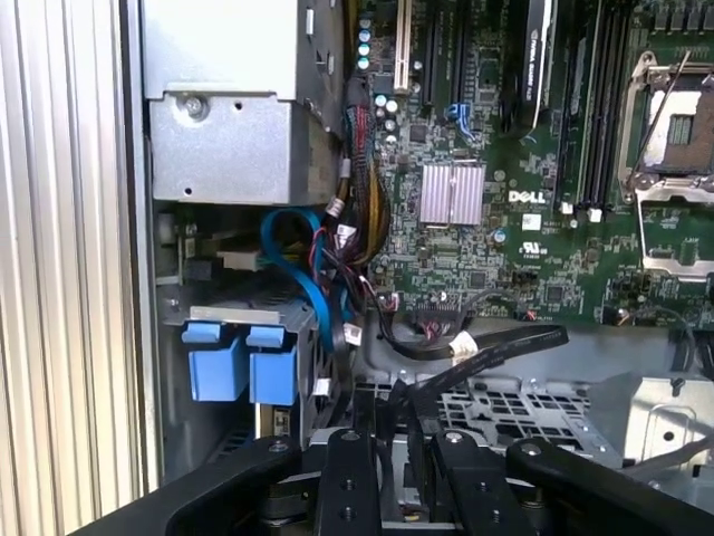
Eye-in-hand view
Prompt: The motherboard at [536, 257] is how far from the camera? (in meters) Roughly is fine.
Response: 0.33 m, roughly.

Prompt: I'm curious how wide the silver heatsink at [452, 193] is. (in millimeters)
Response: Looks like 43 mm.

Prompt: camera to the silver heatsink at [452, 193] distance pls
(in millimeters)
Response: 315 mm.

